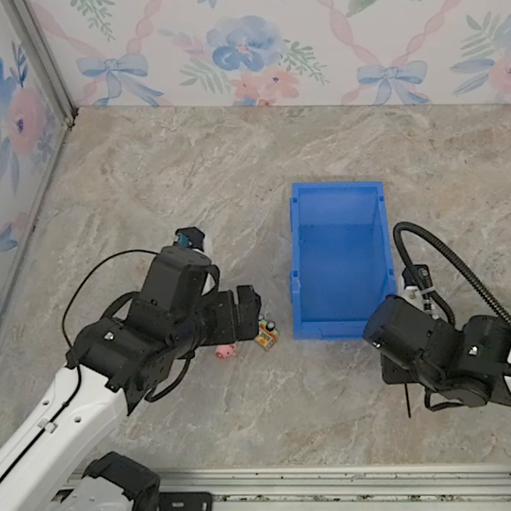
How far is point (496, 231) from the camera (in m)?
1.047
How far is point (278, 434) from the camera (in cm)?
82.8
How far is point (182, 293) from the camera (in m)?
0.617
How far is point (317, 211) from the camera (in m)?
1.089
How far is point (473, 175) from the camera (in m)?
1.127
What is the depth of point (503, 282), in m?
0.978
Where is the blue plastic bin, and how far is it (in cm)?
(340, 233), 103.1 cm
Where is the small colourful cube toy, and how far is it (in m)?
(267, 336), 0.894 m
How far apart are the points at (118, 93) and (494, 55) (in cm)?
77.9
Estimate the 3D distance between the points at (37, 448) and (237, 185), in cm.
66.5
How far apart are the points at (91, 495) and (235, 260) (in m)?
0.440
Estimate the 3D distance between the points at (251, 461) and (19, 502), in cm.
41.8
